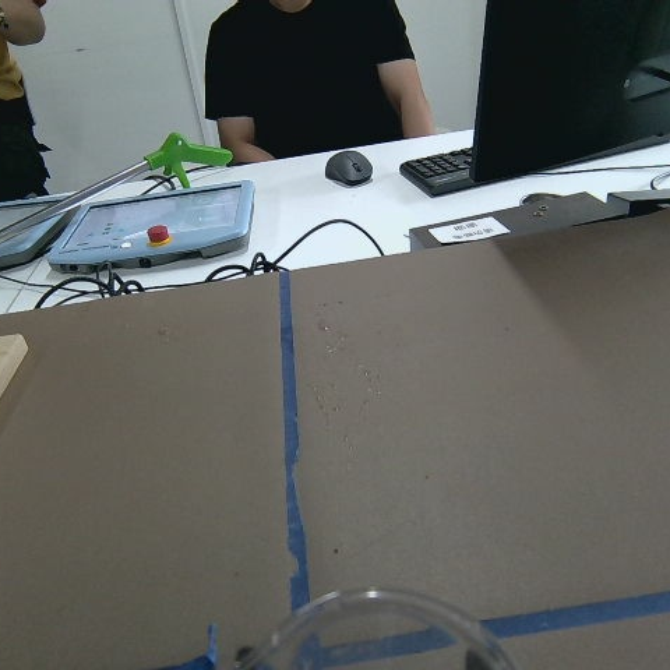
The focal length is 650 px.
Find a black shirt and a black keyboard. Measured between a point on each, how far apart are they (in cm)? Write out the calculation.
Black shirt: pixel (296, 73), depth ≈ 147.5 cm
Black keyboard: pixel (443, 173), depth ≈ 104.7 cm
Gap across the image ≈ 41.8 cm
Depth gap = 147.5 - 104.7 = 42.8 cm
Total distance = √(gap across the image² + depth gap²) = √(41.8² + 42.8²) = 59.8 cm
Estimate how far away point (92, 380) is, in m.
0.522
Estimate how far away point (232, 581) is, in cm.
34.5
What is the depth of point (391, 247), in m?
0.888
